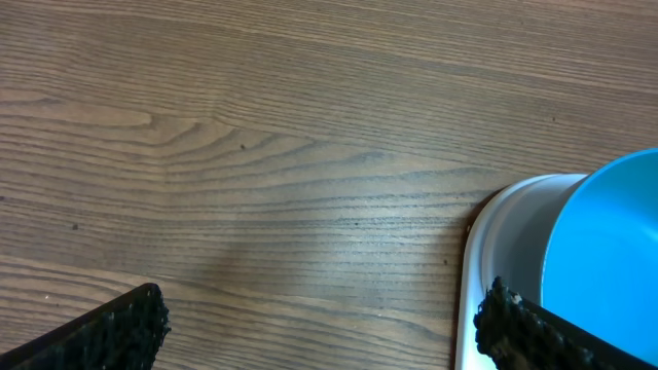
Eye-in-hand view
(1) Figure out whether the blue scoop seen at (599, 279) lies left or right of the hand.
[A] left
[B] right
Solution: B
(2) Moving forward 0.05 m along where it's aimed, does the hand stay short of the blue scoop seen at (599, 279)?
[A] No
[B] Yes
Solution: B
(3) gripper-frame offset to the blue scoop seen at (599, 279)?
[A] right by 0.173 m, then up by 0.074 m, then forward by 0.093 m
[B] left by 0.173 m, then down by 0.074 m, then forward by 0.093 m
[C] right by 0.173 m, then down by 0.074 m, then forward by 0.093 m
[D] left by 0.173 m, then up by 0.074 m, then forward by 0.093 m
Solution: C
